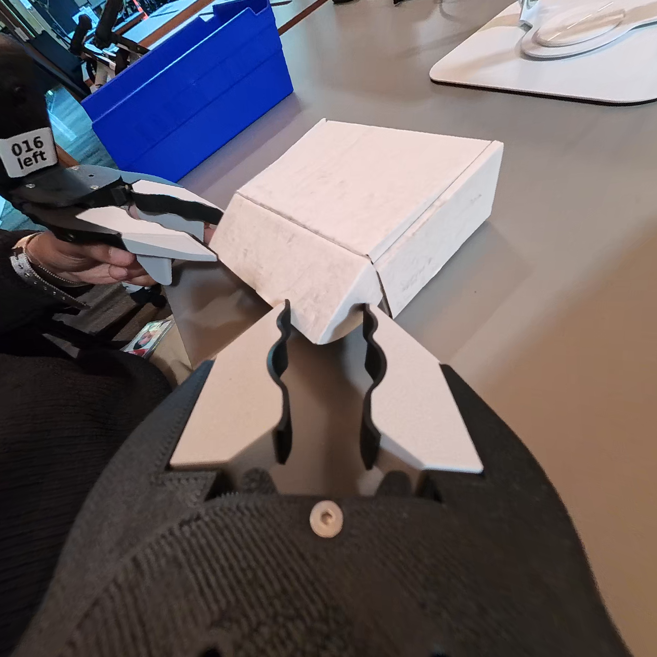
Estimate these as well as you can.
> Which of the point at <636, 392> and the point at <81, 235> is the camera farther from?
point at <81, 235>
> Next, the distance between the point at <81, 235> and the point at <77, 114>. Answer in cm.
609.2
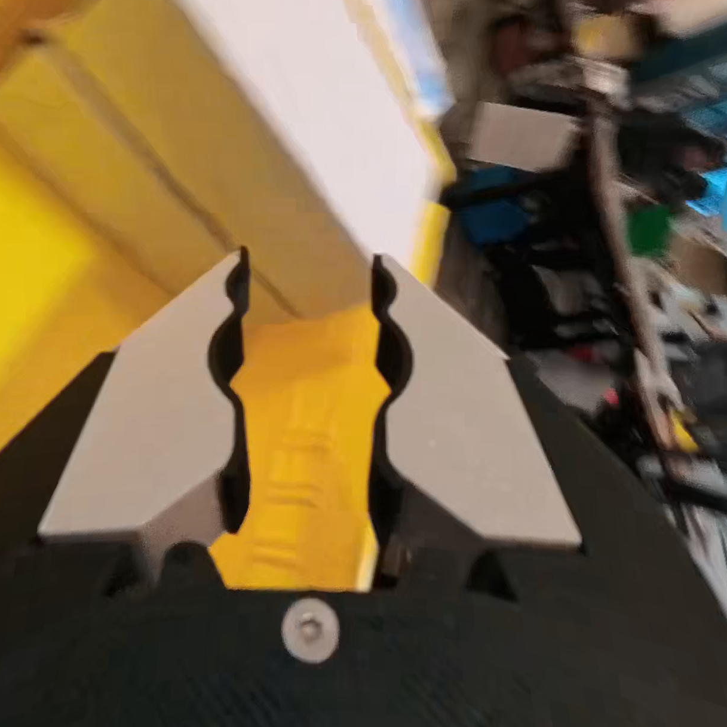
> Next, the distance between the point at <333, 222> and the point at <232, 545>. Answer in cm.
14.0
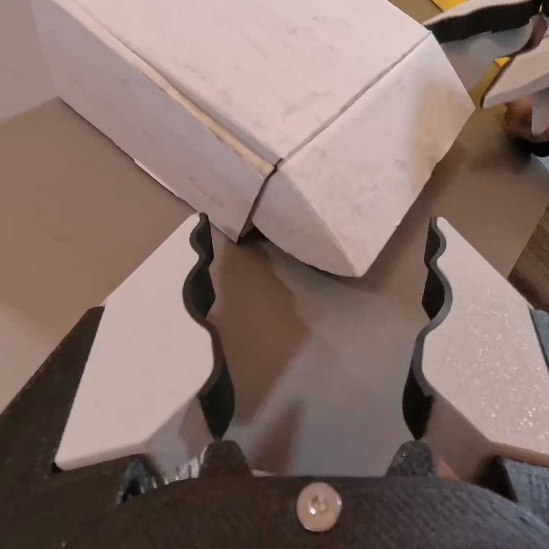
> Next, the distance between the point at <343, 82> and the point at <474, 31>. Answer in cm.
15.2
